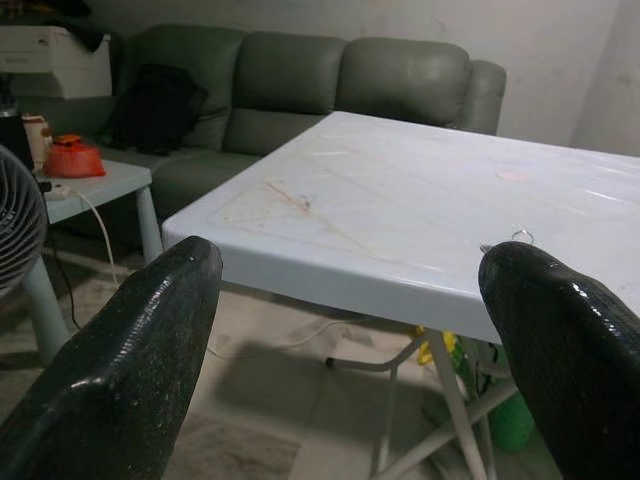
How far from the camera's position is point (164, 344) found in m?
0.067

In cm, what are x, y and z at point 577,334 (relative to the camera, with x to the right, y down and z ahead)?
(4.2, 1.6, 6.6)

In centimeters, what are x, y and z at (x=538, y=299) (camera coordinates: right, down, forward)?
(4.1, 1.2, 7.7)

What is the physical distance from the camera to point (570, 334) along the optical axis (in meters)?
0.068

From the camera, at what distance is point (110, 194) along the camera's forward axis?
1103 millimetres

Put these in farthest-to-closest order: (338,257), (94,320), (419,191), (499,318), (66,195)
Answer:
(66,195)
(419,191)
(338,257)
(499,318)
(94,320)

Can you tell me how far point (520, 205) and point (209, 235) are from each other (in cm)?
39.3

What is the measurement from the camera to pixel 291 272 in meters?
0.333

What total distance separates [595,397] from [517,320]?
2.3 centimetres

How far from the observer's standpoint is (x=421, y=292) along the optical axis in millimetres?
312

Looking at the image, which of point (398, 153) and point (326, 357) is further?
point (326, 357)

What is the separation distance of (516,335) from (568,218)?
489mm

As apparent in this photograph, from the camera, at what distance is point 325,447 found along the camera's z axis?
2.953ft

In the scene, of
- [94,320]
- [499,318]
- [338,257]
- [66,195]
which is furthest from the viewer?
[66,195]

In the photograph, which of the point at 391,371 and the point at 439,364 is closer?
the point at 439,364

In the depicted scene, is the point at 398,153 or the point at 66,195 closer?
the point at 398,153

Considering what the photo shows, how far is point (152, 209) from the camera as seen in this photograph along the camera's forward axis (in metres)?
1.289

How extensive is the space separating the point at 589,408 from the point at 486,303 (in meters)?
0.039

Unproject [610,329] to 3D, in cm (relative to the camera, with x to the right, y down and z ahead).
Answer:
(4.5, 1.5, 6.3)

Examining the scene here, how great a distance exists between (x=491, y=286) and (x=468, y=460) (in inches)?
25.93

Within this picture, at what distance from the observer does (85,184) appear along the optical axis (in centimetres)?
108.6

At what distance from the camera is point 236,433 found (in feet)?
2.995

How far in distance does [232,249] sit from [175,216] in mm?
90
